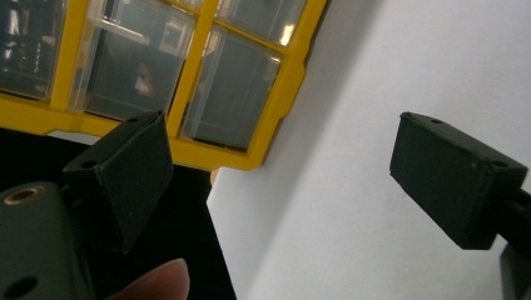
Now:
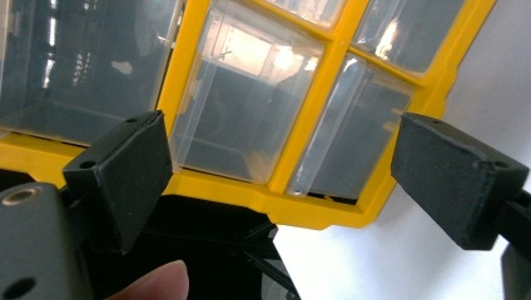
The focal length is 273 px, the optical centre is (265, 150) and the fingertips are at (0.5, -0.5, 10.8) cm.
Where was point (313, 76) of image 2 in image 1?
[189, 43]
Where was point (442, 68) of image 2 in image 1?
[298, 39]
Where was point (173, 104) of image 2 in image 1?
[71, 58]
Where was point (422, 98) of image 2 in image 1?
[286, 62]
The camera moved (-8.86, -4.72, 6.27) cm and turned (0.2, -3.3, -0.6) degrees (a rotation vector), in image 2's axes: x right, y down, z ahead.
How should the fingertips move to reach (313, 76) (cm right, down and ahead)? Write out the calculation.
Match in image 1: (189, 43)
Lens distortion: small
With the camera's turn undone = (189, 43) rotated by (-0.2, 3.3, 0.6) degrees = (207, 45)
Parallax in x = 207 - 313 = -106 px
Pixels from centre = 207 - 265 = -58 px
Depth = (focal length · move right - pixels from centre · move ahead) / parallax = (273 · (-8.86) - (-58) · 6.27) / (-106) = (-2418.78 - (-363.66)) / (-106) = -2055.12 / (-106) = 19.4 cm
Right of the camera = (x - centre x) · depth / focal length = (313 - 265) · 19.4 / 273 = 3.4 cm
Down from the camera = (y - centre y) · depth / focal length = (76 - 150) · 19.4 / 273 = -5.3 cm
From the fingertips = (right, down, depth) - fingertips = (3.4, -5.3, 19.4) - (0.5, -0.5, 10.8) = (2.9, -4.8, 8.6) cm
Would closing now pinch that exact spot? no
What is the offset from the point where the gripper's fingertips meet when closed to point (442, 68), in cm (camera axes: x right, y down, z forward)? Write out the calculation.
Match in image 1: (298, 39)
Lens distortion: small
With the camera's turn undone = (298, 39) rotated by (-0.2, 3.3, 0.6) degrees = (315, 40)
Parallax in x = 315 - 442 = -127 px
Pixels from centre = 315 - 265 = 50 px
Depth = (focal length · move right - pixels from centre · move ahead) / parallax = (273 · (-8.86) - 50 · 6.27) / (-127) = (-2418.78 - 313.5) / (-127) = -2732.28 / (-127) = 21.5 cm
Right of the camera ≈ 14.1 cm
Down from the camera ≈ -6.6 cm
From the fingertips = (right, down, depth) - fingertips = (14.1, -6.6, 21.5) - (0.5, -0.5, 10.8) = (13.6, -6.1, 10.7) cm
Would closing now pinch that exact spot? no
